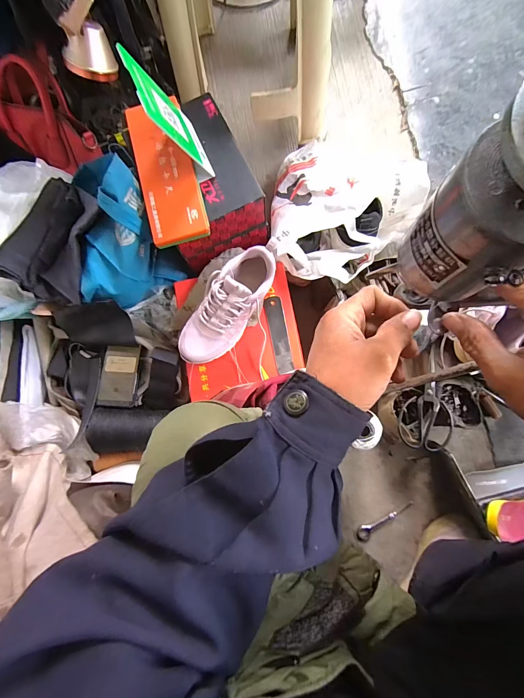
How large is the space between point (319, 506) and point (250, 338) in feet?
1.243

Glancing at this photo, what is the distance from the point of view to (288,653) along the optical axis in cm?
27.2

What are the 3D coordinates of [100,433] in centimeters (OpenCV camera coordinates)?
(-26.9, 14.2, 53.0)

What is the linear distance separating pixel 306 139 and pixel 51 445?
802 mm

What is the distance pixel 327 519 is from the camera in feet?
0.765

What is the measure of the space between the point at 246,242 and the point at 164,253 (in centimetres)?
15.1

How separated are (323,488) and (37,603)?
0.199 meters

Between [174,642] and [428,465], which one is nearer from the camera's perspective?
[174,642]

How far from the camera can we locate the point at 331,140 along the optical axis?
0.720 meters

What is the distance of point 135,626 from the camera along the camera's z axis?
0.643 ft

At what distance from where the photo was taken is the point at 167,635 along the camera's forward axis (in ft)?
0.647

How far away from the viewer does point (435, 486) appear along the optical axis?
2.093 ft

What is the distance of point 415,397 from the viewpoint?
0.597 m

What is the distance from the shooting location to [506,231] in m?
0.127

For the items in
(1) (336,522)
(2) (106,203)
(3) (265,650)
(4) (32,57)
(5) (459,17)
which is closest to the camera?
(1) (336,522)

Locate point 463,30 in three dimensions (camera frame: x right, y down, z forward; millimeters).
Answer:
(452, -713, 710)

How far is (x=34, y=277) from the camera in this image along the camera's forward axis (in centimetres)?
50.3

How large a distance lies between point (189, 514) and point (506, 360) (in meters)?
0.243

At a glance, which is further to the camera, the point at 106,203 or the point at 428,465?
the point at 428,465

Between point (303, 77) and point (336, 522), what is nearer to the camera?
point (336, 522)

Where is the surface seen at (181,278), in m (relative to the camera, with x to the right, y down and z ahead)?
(-0.156, -0.137, 0.616)

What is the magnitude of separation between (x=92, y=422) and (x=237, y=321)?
0.992ft

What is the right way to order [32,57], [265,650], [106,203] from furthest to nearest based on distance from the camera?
[32,57] > [106,203] > [265,650]
